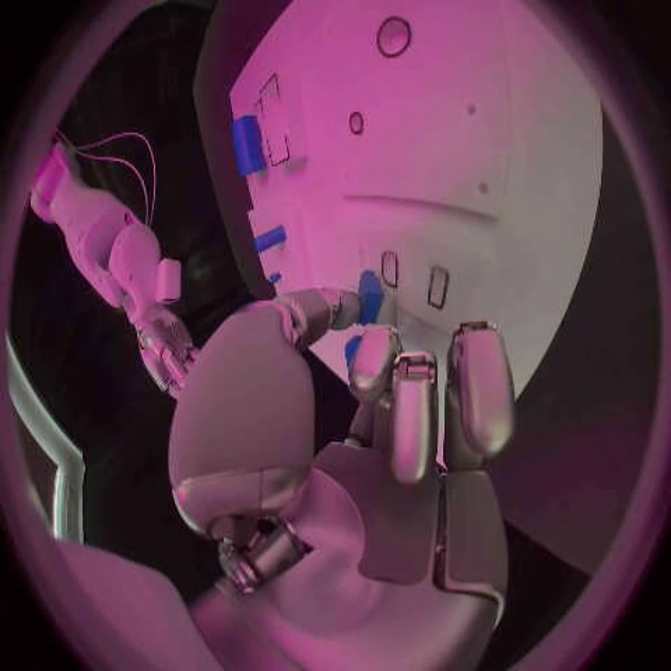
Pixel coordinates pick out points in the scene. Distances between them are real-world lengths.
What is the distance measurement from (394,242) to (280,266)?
0.575ft

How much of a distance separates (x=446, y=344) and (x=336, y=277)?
11.0 cm

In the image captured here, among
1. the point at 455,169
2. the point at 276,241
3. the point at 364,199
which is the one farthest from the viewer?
the point at 276,241

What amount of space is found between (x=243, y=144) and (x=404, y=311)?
0.703 ft

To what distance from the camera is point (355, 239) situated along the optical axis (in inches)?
5.53

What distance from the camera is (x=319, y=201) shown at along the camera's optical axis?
15.1 cm

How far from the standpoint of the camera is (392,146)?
0.08 m

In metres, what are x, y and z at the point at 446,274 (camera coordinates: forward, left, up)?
(0.097, -0.062, 0.028)

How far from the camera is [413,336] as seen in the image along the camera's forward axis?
0.14 m

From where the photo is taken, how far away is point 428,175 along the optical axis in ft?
0.25

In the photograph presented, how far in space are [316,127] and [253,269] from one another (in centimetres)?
32.5

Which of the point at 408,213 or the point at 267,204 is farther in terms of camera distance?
the point at 267,204

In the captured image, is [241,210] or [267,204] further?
[241,210]

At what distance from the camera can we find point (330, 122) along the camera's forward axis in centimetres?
10.2

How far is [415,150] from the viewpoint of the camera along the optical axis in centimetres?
7.4

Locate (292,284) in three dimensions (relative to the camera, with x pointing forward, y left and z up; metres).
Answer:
(0.241, 0.058, 0.053)

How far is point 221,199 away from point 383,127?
0.45 m

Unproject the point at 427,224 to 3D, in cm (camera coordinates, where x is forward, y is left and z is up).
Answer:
(9.5, -5.1, 5.1)

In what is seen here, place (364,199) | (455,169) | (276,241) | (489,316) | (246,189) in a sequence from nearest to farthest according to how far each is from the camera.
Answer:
(455,169) < (489,316) < (364,199) < (276,241) < (246,189)

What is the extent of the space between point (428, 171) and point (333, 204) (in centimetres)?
8.4

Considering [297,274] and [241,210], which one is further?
[241,210]

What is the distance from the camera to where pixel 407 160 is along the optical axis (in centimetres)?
8.0

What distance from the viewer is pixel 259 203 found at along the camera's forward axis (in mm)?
232
